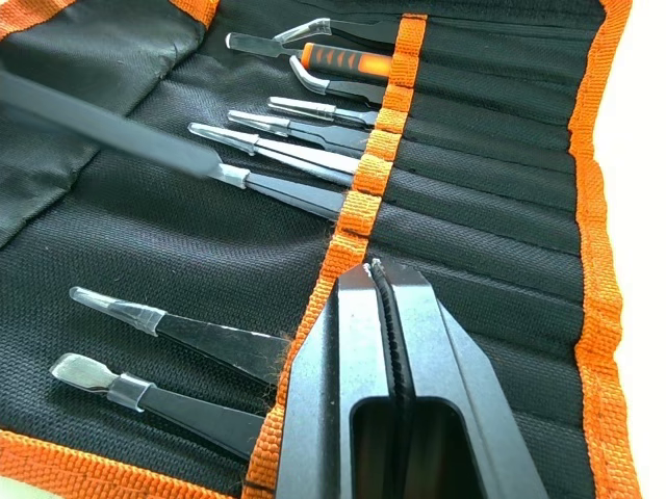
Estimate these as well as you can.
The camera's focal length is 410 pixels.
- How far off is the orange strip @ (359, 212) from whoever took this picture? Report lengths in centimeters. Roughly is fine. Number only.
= 12
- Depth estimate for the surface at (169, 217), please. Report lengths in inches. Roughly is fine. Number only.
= 5
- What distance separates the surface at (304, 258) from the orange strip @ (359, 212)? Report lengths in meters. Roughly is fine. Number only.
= 0.02
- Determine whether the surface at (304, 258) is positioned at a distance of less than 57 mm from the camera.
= No
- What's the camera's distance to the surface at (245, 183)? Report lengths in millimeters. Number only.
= 121
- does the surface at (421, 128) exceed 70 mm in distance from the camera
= Yes
